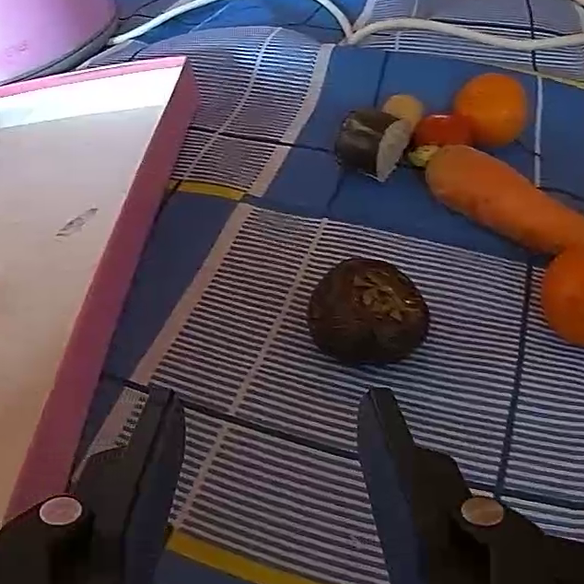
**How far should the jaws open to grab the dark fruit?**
1.7 inches

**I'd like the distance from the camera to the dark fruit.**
7.6 inches

